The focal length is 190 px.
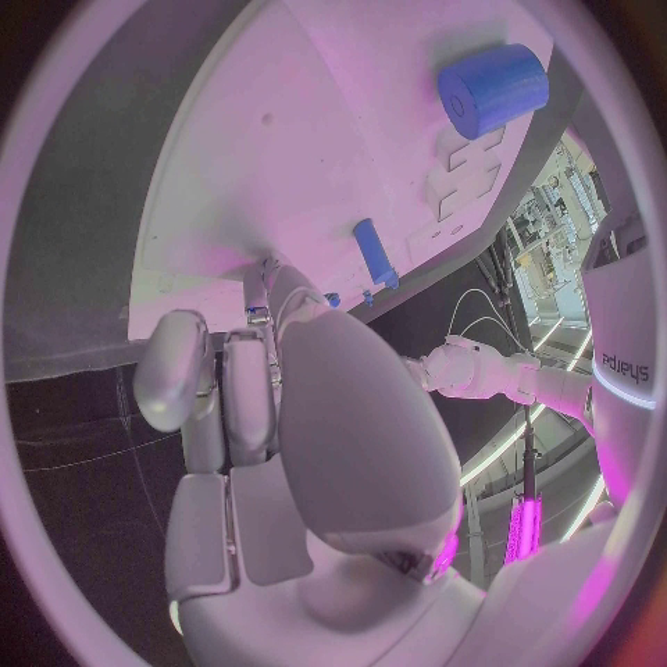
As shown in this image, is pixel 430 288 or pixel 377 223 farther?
pixel 430 288

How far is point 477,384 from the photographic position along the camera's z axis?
0.33 meters

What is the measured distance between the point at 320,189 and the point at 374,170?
0.120 feet

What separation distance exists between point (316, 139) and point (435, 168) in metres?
0.10

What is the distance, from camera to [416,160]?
0.325 ft

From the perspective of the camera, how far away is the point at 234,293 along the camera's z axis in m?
0.16

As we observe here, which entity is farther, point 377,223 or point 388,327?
point 388,327

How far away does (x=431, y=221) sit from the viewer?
0.18 meters

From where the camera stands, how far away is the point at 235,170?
0.07 meters

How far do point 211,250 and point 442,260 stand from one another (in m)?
0.49

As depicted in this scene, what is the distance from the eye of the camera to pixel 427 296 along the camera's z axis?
2.291 ft

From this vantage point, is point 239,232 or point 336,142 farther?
point 239,232

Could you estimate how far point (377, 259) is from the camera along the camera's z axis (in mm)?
121

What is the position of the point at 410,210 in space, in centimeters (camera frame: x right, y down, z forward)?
(8.0, -9.3, 15.3)

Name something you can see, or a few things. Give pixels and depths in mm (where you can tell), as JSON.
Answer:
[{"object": "board", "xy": [306, 167], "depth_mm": 83}, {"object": "longer peg", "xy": [373, 250], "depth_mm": 122}, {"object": "cylinder", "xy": [495, 86]}]

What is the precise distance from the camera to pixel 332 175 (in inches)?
3.68

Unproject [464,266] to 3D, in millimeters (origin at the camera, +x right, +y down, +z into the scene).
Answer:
(564, -218, 624)

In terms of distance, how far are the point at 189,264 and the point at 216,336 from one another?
0.472ft
